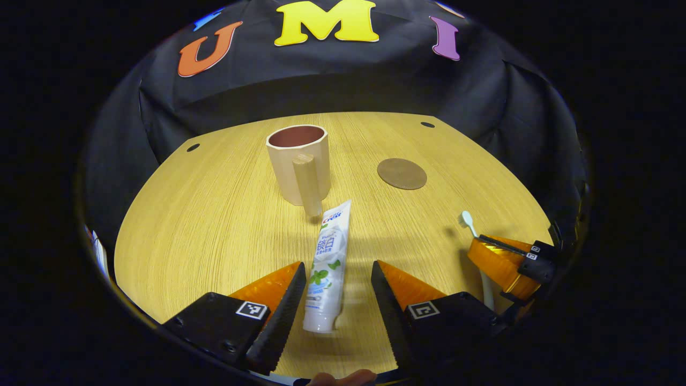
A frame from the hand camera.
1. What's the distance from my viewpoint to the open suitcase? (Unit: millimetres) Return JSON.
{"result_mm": null}
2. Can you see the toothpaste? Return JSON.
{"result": true}
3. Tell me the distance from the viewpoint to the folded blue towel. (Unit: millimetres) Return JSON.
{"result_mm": null}
